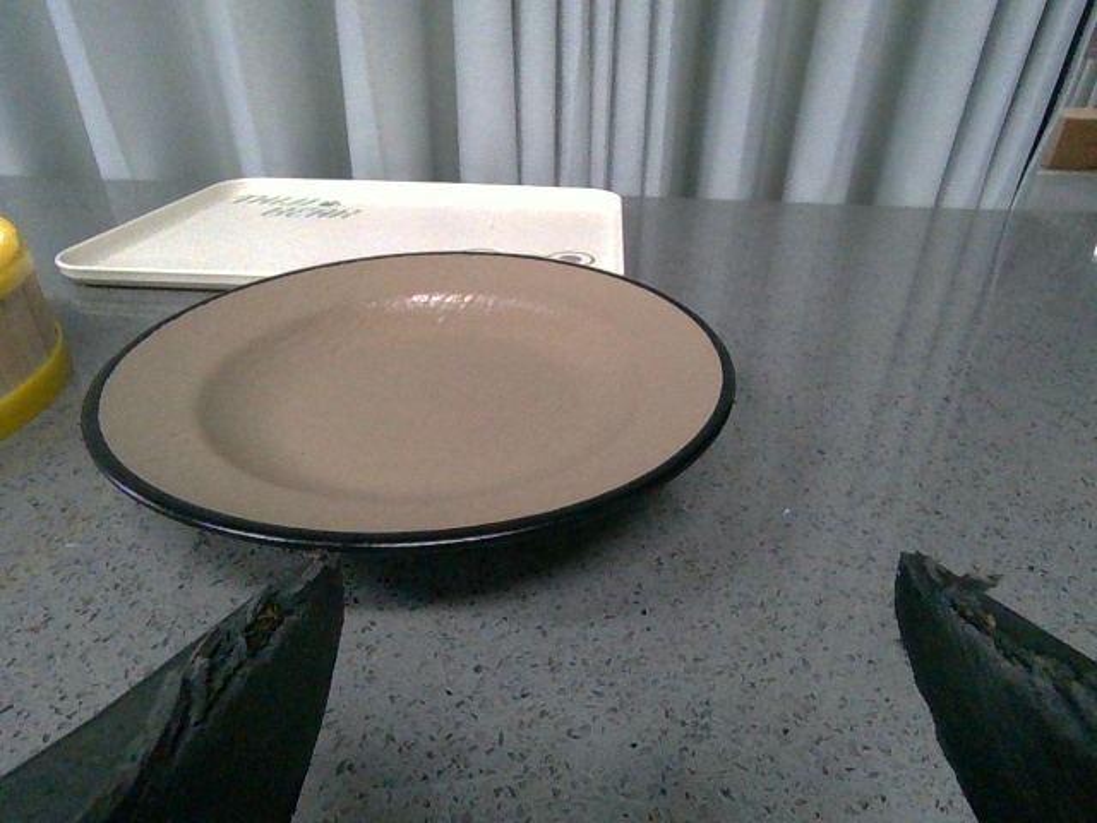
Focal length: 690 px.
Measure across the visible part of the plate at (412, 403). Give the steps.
Real size ~ 20.9 cm
Opposite edges: (80, 418), (734, 385)
Apparent size = sqrt((734 - 80)**2 + (418 - 385)**2) = 655 px
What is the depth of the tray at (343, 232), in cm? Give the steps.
Real size ~ 40.3 cm
Opposite edges: (89, 239), (621, 218)
Apparent size = sqrt((621 - 89)**2 + (239 - 218)**2) = 532 px
Depth = focal length * real size / apparent size = 690 * 40.3 / 532 = 52.3 cm
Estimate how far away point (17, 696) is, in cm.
17.9
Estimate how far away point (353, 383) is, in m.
0.293
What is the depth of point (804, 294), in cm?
45.8
